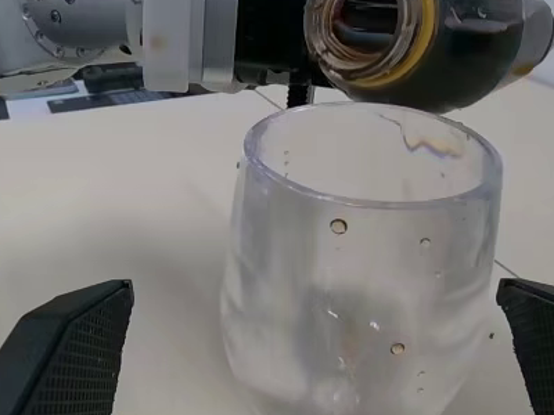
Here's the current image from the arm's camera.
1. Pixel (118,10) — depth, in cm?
22.7cm
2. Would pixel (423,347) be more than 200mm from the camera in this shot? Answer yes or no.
no
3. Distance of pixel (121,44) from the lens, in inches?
9.5in
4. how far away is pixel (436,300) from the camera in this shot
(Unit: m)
0.122m
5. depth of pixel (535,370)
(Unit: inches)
3.6in
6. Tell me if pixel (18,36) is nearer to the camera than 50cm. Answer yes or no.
yes
